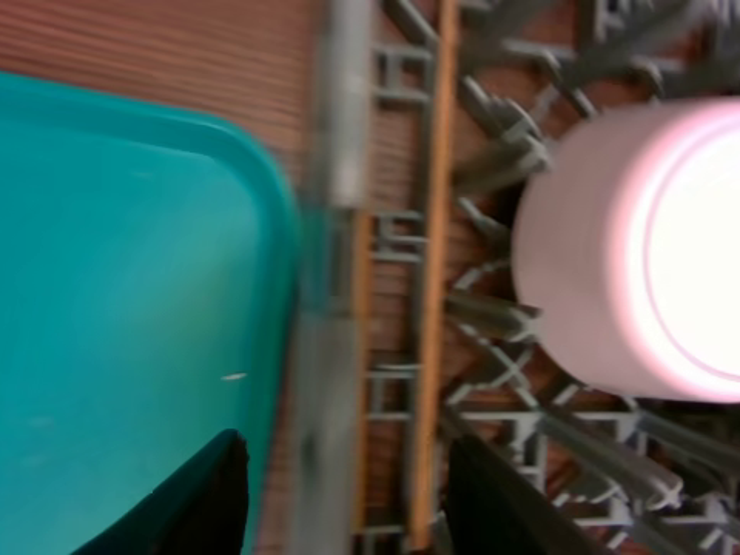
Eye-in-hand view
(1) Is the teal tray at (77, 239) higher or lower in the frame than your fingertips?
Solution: The teal tray at (77, 239) is higher in the frame.
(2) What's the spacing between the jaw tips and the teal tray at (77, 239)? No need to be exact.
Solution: Close to 7 in.
